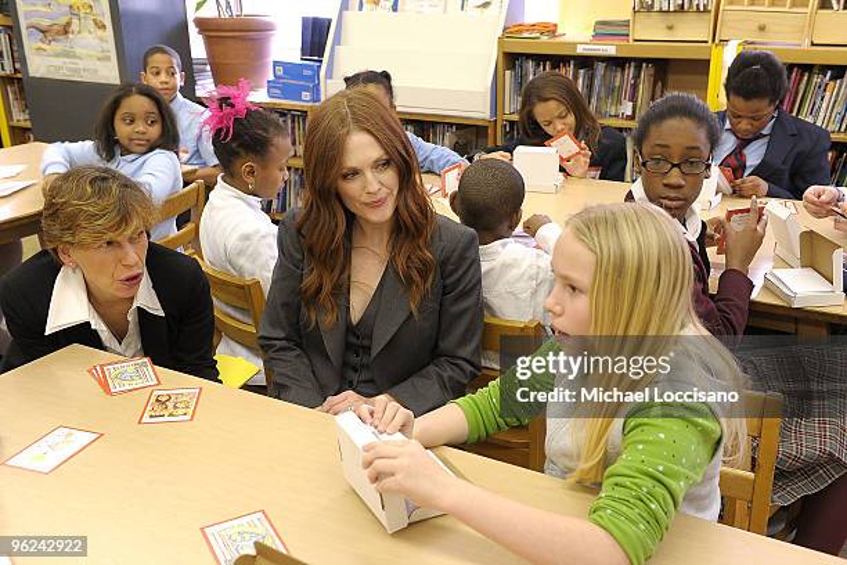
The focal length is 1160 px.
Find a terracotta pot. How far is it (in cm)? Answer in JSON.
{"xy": [238, 47], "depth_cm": 423.0}
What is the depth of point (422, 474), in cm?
156.5
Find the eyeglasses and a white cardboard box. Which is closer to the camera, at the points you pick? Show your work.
Eyeglasses: at (670, 166), depth ≈ 221.3 cm
White cardboard box: at (359, 477), depth ≈ 163.4 cm
Compare the depths: 163.4 < 221.3
Answer: white cardboard box
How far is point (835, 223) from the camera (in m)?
2.53
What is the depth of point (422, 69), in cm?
389.6
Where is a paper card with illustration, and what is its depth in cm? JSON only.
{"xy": [126, 375], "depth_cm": 193.0}
